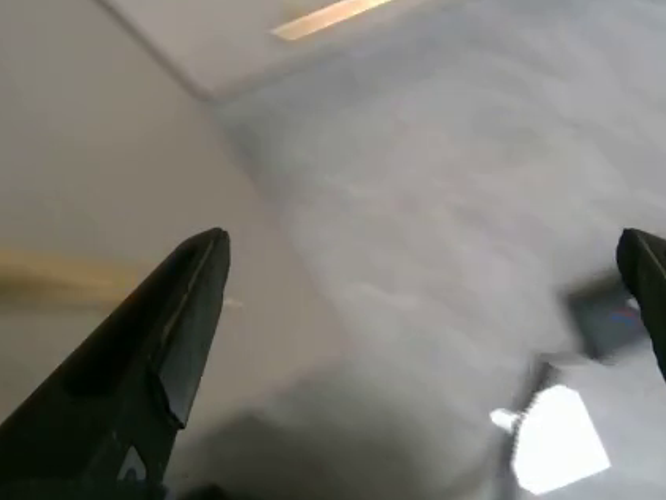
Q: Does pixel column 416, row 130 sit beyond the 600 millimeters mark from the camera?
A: yes
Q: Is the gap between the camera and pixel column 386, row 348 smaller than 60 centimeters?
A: no
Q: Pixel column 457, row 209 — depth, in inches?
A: 29.8
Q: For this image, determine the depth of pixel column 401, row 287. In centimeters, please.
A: 75.5
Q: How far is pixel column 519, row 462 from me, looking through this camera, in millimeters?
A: 707
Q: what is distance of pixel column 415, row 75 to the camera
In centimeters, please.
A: 78.6
